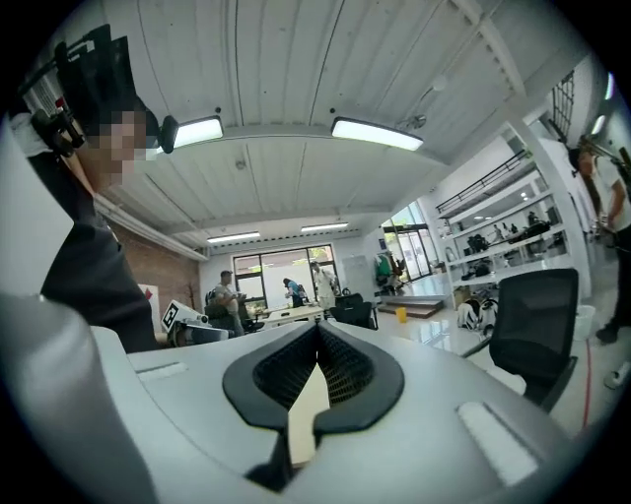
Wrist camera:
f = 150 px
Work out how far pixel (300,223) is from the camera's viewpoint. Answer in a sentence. The camera depth at pixel (300,223) is 13.5 feet.
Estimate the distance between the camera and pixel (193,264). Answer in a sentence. The camera is separated from pixel (193,264) by 12.9 feet.
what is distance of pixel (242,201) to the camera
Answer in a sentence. From the viewpoint of this photo, pixel (242,201) is 8.3 feet away.
